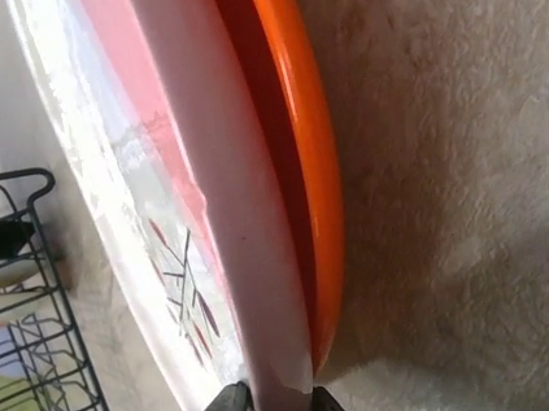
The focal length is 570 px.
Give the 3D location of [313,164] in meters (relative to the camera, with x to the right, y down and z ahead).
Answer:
(0.007, -0.007, 0.103)

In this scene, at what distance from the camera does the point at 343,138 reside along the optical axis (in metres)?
0.14

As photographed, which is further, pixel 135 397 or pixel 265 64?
pixel 135 397

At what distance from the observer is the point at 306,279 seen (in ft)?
0.38

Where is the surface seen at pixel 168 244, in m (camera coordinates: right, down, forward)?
(-0.035, 0.013, 0.186)

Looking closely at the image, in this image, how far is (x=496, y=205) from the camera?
0.11m

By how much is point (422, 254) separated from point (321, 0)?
6.1 cm

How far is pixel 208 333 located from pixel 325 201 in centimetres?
9.2

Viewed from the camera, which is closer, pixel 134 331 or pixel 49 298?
pixel 134 331

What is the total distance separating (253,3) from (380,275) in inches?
2.77

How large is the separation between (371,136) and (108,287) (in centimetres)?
25.7

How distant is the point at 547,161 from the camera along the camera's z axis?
0.10 m

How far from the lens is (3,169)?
1.660 feet

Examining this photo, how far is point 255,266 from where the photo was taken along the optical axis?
10.2 centimetres

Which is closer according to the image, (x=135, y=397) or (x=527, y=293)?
(x=527, y=293)

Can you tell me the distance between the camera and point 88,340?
1.407 ft

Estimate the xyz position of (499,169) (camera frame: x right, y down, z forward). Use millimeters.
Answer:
(41, -7, 103)

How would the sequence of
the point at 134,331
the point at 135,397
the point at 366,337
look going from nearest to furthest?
the point at 366,337 → the point at 134,331 → the point at 135,397

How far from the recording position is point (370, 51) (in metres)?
0.12

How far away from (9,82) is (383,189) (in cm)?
33.7

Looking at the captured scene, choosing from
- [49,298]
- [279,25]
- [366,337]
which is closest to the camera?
[279,25]

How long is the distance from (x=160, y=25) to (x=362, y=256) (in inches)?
2.91

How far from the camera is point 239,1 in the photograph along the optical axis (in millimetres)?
107
